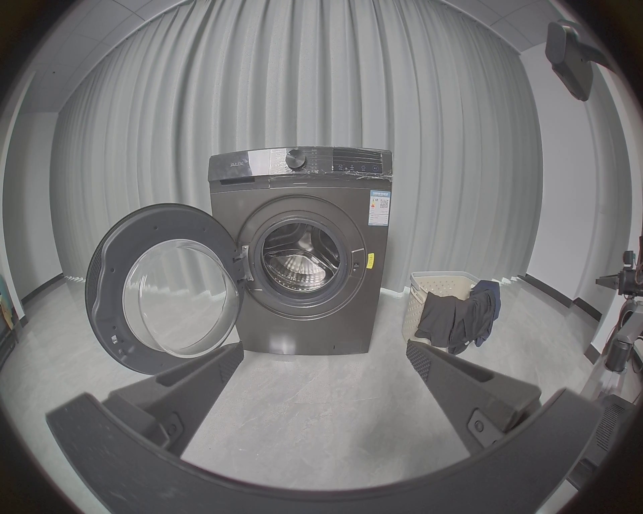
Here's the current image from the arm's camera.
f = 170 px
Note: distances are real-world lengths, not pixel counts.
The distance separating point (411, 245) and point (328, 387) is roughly 38.6in.
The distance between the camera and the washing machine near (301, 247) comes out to 31.9in.
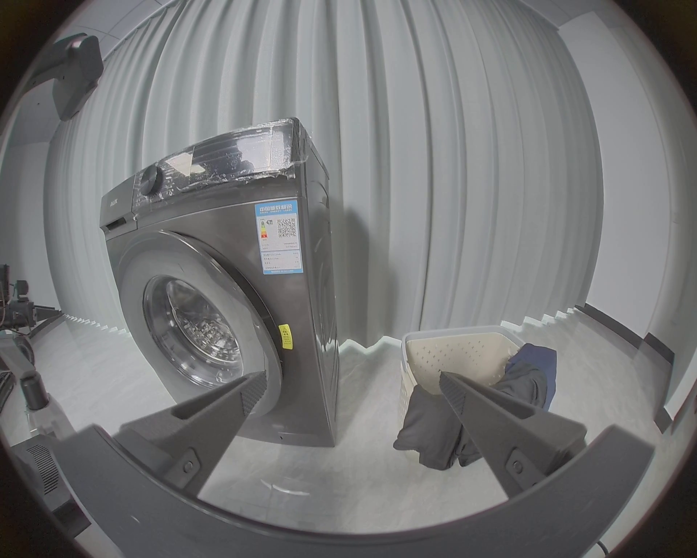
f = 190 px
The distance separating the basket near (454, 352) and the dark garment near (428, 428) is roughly 12.4in.
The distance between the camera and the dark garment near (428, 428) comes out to 12.1in.
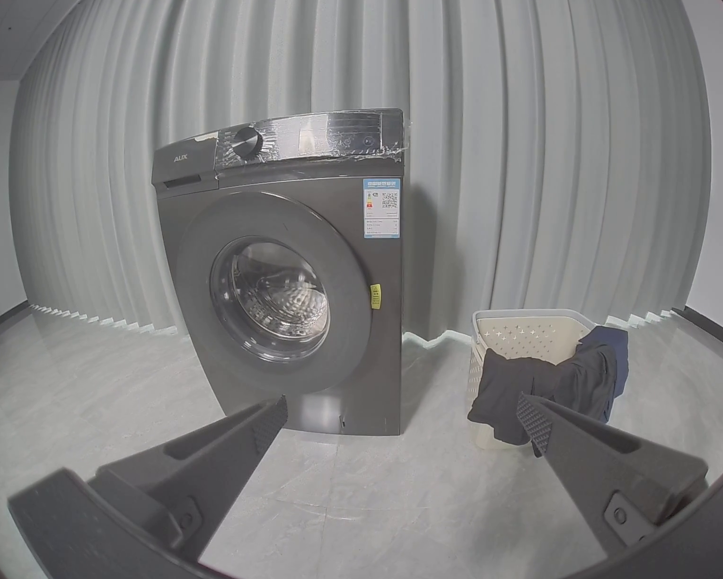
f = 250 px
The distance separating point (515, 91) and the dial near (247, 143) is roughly 41.6in.
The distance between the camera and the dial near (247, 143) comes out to 16.0in.
